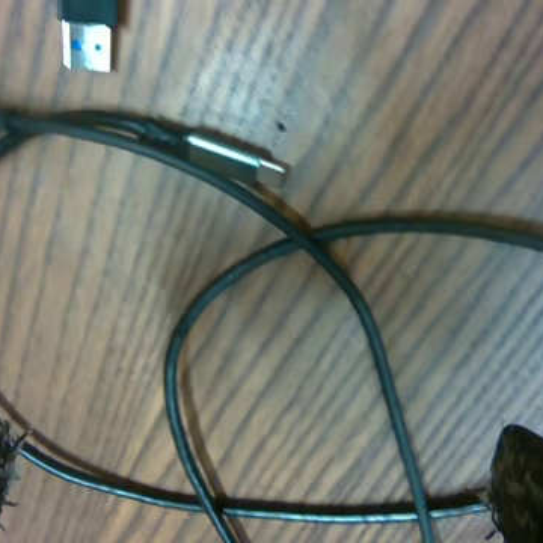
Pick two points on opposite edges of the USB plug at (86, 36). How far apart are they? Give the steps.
Actual span ~ 1.5 cm
Edges: (62, 36), (112, 36)
Span in pixels = 112 - 62 = 50 px
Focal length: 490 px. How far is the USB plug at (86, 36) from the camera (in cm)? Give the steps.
Depth = focal length * actual span / span in pixels = 490 * 1.5 / 50 = 14.7 cm
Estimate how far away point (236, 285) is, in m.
0.156
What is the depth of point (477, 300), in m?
0.142
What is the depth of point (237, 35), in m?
0.134
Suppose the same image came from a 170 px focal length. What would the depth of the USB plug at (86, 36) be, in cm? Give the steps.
Depth = focal length * actual span / span in pixels = 170 * 1.5 / 50 = 5.1 cm
